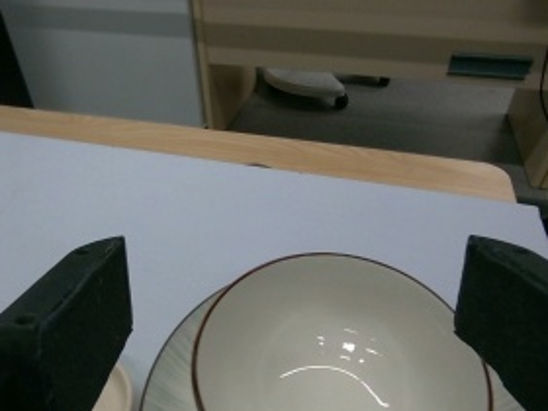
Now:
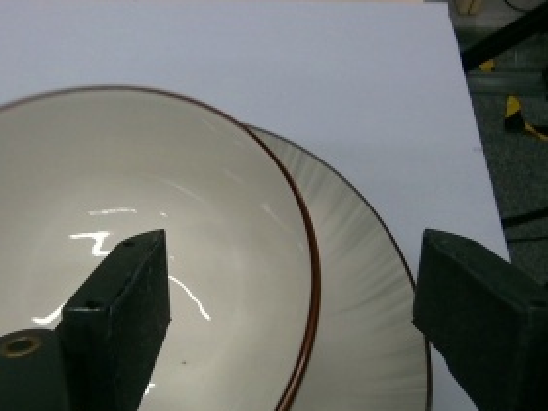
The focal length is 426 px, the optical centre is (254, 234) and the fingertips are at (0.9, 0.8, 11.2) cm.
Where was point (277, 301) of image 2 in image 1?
[442, 399]
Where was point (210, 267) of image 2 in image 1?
[382, 366]
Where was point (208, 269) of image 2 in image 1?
[381, 367]
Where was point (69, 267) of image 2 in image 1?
[290, 353]
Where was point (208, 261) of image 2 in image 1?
[382, 362]
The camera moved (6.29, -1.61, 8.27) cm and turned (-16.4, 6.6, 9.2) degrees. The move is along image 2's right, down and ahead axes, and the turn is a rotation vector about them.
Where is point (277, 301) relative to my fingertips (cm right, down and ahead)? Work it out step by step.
In image 1: (442, 399)
Lens distortion: small
Without the rotation = (442, 399) rotated by (16.4, -6.6, -9.2) degrees = (390, 241)
Shift in x = 390 - 277 = 113 px
Pixels from centre = 390 - 254 = 136 px
Depth = (focal length * move right - pixels from centre * move ahead) / shift = (426 * 6.29 - 136 * 8.27) / 113 = (2679.54 - 1124.72) / 113 = 1554.82 / 113 = 13.8 cm
Right of the camera = (x - centre x) * depth / focal length = (277 - 254) * 13.8 / 426 = 0.7 cm
Down from the camera = (y - centre y) * depth / focal length = (301 - 234) * 13.8 / 426 = 2.2 cm
Offset = (right, down, depth) - fingertips = (0.7, 2.2, 13.8) - (0.9, 0.8, 11.2) = (-0.2, 1.4, 2.6) cm
Between the fingers? no
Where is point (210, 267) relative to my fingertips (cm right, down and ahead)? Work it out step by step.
In image 1: (382, 366)
Lens distortion: small
Without the rotation = (382, 366) rotated by (16.4, -6.6, -9.2) degrees = (335, 222)
Shift in x = 335 - 210 = 125 px
Pixels from centre = 335 - 254 = 81 px
Depth = (focal length * move right - pixels from centre * move ahead) / shift = (426 * 6.29 - 81 * 8.27) / 125 = (2679.54 - 669.87) / 125 = 2009.67 / 125 = 16.1 cm
Right of the camera = (x - centre x) * depth / focal length = (210 - 254) * 16.1 / 426 = -1.7 cm
Down from the camera = (y - centre y) * depth / focal length = (267 - 234) * 16.1 / 426 = 1.2 cm
Offset = (right, down, depth) - fingertips = (-1.7, 1.2, 16.1) - (0.9, 0.8, 11.2) = (-2.6, 0.4, 4.9) cm
Between the fingers? no
